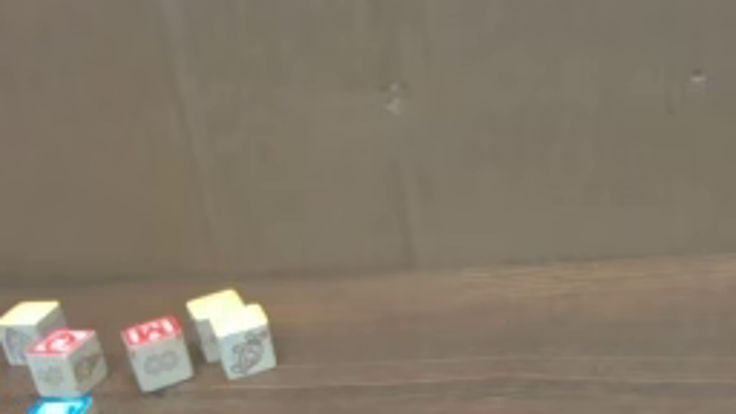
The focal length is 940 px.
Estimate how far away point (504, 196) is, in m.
0.623
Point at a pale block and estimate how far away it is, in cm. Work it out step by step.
Location: (67, 357)
Edge pixels: (27, 362), (104, 362)
Size in pixels = 104 - 27 = 77 px
Physical size ≈ 4.2 cm
Depth = focal length * physical size / size in pixels = 940 * 4.2 / 77 = 51.3 cm
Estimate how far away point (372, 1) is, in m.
0.581
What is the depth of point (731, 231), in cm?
60.4
